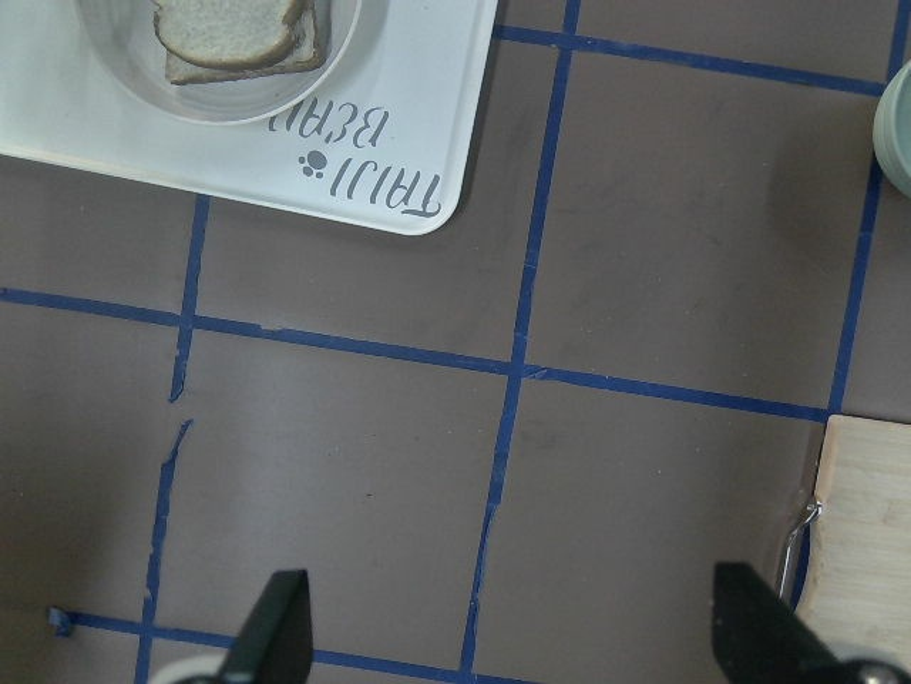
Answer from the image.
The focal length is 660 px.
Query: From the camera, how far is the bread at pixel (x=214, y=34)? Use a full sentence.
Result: The bread at pixel (x=214, y=34) is at a depth of 0.440m.
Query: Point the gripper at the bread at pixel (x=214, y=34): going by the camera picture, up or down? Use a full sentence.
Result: In my own camera frame, to point at the bread at pixel (x=214, y=34) I have to go up.
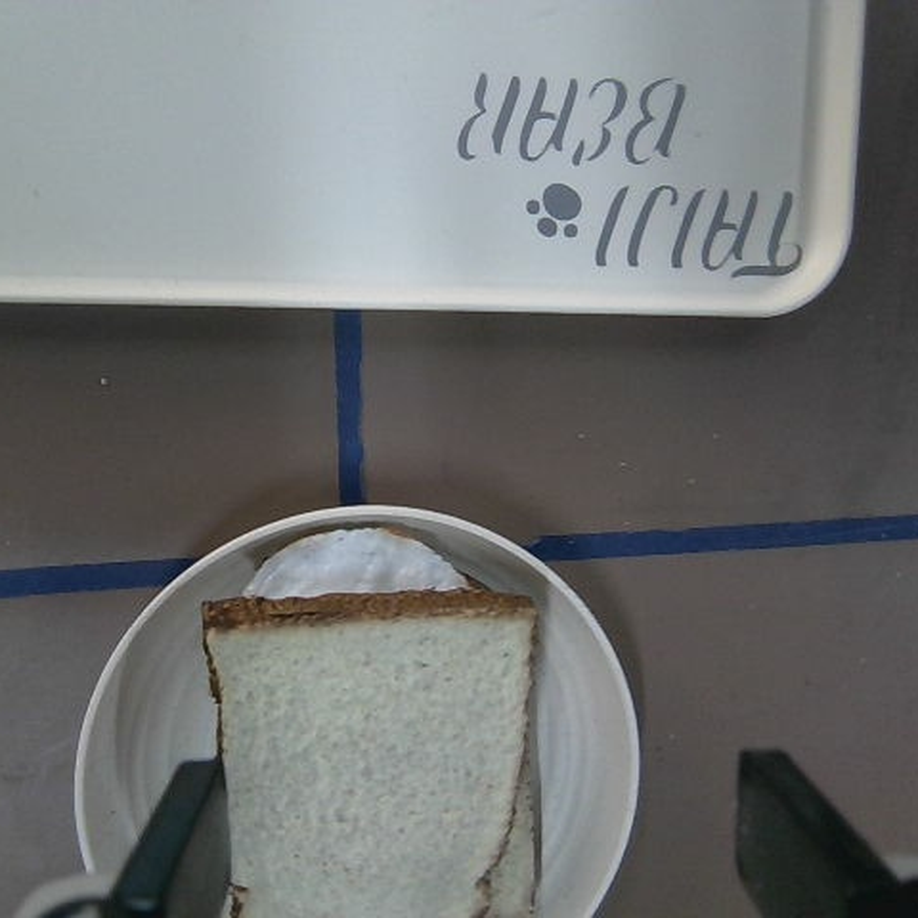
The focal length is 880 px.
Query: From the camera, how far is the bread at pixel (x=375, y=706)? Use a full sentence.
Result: The bread at pixel (x=375, y=706) is at a depth of 0.293m.
